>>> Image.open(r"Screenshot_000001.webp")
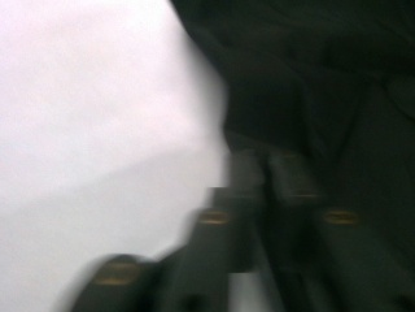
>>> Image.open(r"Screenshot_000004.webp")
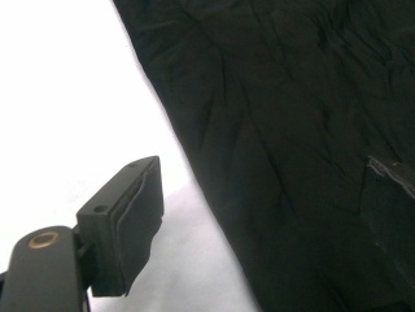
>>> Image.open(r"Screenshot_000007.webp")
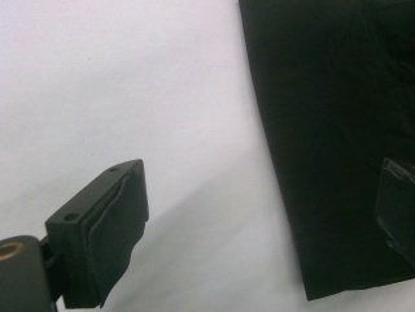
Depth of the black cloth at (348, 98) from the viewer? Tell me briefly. About 171 millimeters.
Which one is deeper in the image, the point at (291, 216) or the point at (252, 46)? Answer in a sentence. The point at (252, 46) lies farther out.
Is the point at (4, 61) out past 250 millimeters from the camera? No
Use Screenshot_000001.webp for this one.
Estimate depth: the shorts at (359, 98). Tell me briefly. Maybe 171 millimeters.
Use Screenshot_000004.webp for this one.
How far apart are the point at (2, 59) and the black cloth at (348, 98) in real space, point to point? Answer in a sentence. The distance is about 181 millimeters.
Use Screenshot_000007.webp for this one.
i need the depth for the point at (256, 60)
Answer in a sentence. The depth is 179 millimeters.
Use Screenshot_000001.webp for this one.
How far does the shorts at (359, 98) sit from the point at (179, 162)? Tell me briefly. Just about 124 millimeters.
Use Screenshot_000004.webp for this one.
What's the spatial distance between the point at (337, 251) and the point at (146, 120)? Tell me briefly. roughly 108 millimeters
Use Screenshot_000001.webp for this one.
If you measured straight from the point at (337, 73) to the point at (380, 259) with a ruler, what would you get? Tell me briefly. roughly 146 millimeters
